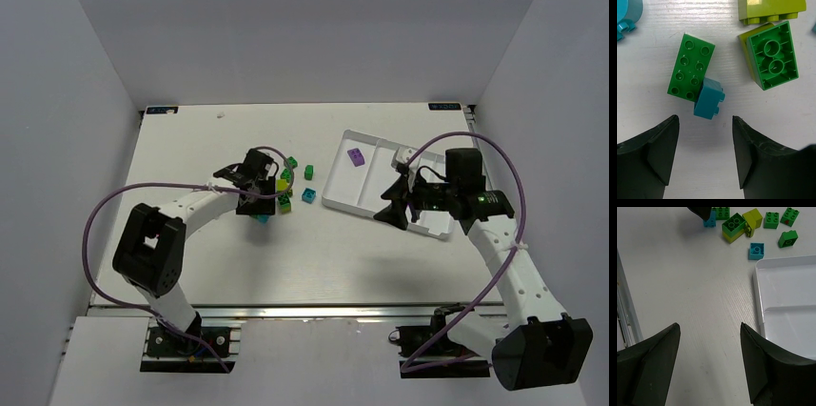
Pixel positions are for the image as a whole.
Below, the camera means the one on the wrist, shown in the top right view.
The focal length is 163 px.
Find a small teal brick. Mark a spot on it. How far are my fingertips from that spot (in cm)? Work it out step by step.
Where the fingertips would meet: at (705, 119), depth ≈ 14.9 cm
Small teal brick: at (708, 98), depth ≈ 15.3 cm
Forward = object depth − fingertip depth = 15.3 − 14.9 = 0.4 cm
Right of the fingertips ≈ 0.3 cm
Down from the fingertips ≈ -1.9 cm
Distance = √(forward² + right² + down²) = √(0.4² + 0.3² + (-1.9)²) = 2.0 cm
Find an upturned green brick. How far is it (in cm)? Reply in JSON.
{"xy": [773, 54], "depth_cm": 13.1}
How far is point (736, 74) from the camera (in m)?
0.18
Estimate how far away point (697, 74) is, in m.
0.17
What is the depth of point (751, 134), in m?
0.10
